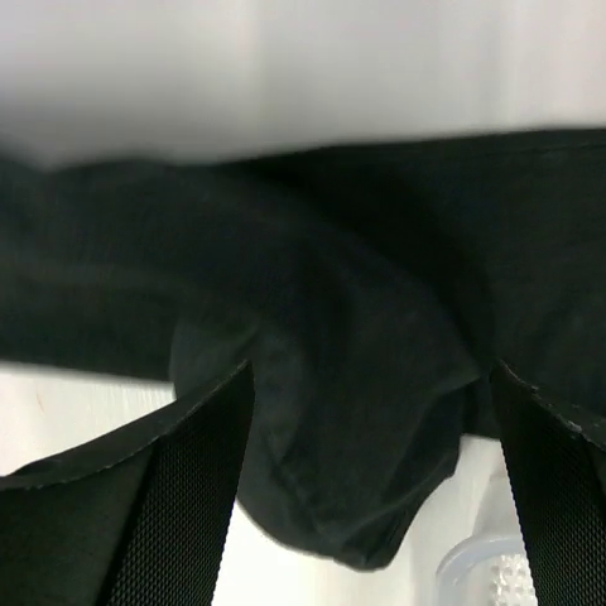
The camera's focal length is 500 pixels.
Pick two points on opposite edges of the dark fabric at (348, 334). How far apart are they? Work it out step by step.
Physical span ≈ 25.5 cm
Endpoints: (340, 148), (359, 568)
Span in the image = sqrt((359 - 340)^2 + (568 - 148)^2) = 420 px
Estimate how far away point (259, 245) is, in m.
0.23
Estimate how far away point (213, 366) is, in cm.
22.9
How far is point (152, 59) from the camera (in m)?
0.29
